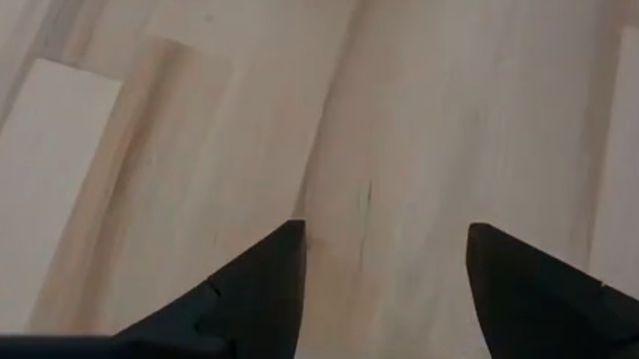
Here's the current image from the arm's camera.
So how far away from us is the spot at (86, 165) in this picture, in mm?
214mm.

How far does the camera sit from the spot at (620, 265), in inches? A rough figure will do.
8in.

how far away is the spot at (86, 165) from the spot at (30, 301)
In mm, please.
58mm.

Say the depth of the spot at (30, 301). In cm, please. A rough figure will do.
20cm.

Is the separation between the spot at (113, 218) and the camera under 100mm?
No.

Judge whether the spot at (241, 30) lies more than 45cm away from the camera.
No.

